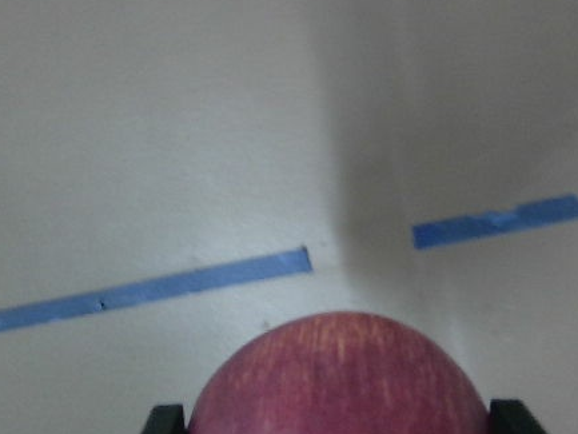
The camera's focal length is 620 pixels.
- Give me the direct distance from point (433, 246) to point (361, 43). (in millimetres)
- roughly 80 millimetres
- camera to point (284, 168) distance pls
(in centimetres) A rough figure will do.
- It's about 24 centimetres away.
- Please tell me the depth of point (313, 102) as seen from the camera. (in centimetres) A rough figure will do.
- Close to 23 centimetres.
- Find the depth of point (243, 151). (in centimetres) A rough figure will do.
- The depth is 24 centimetres.
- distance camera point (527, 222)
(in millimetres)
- About 228 millimetres.
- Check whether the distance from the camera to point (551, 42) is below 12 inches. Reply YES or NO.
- YES
